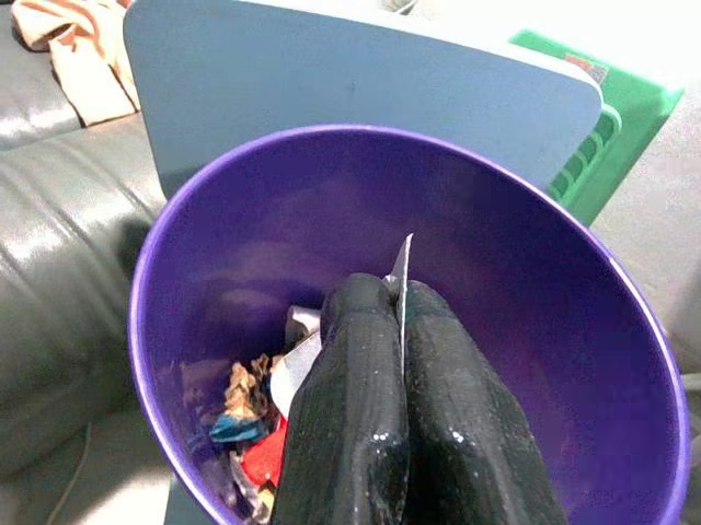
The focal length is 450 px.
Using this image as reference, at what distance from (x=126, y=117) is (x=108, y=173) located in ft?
0.413

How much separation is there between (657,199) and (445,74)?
782 millimetres

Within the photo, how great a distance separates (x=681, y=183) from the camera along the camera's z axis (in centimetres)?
85.9

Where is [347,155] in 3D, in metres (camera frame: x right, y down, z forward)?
(-0.006, -0.073, 0.313)

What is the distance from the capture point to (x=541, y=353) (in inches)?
12.92

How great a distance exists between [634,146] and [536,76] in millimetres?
348

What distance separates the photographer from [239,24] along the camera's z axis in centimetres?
29.4

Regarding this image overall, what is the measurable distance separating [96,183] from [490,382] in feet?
1.481

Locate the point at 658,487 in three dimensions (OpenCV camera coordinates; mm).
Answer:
(138, 104, 201)

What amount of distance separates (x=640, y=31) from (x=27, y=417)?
104.6 centimetres

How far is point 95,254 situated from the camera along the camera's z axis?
39.3 centimetres

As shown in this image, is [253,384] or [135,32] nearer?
[135,32]

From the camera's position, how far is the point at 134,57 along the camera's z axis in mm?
298

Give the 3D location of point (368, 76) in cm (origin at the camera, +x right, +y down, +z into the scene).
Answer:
(0.9, -13.7, 33.0)

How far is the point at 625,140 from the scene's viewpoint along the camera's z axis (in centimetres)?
60.2

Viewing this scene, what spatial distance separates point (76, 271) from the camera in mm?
384

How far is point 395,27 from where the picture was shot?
312mm

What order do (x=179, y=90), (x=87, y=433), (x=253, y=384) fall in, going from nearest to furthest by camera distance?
1. (x=179, y=90)
2. (x=253, y=384)
3. (x=87, y=433)

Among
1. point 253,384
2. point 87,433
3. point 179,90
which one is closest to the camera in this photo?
point 179,90

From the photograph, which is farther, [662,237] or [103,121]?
[662,237]

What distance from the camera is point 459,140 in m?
0.377

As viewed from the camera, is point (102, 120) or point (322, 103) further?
point (102, 120)

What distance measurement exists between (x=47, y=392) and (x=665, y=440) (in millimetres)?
492
